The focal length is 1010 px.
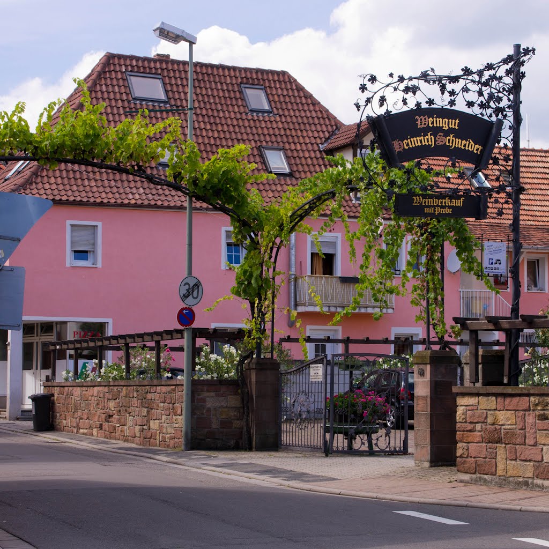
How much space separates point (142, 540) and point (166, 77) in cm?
2994

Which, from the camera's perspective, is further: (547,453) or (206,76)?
(206,76)

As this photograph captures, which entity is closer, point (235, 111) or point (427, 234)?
point (427, 234)

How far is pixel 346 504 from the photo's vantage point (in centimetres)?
1161

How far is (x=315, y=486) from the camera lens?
13438mm

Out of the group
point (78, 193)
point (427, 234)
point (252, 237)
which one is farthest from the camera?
point (78, 193)

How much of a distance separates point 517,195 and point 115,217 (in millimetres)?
20810

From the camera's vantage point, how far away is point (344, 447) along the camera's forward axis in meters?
18.9

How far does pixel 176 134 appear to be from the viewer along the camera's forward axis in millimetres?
17047

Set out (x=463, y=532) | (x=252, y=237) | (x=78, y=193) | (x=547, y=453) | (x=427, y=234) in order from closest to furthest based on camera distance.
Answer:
(x=463, y=532), (x=547, y=453), (x=427, y=234), (x=252, y=237), (x=78, y=193)

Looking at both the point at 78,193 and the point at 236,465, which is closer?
the point at 236,465

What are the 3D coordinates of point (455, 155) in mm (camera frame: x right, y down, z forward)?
(2742, -1800, 15258)

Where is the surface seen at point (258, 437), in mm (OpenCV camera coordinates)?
(-294, 3032, 18703)

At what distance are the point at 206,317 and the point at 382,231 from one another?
704 inches

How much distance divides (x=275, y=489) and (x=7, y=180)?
23892 mm

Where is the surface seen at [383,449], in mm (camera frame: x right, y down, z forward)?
(1996, 3193, 18422)

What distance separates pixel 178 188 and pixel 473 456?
7066 millimetres

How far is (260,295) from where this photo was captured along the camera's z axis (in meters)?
18.8

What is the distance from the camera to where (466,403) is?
44.7ft

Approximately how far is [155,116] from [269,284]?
17635mm

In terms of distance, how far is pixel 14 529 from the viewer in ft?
30.6

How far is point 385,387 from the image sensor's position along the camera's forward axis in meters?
18.1

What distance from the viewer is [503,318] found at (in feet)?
43.8
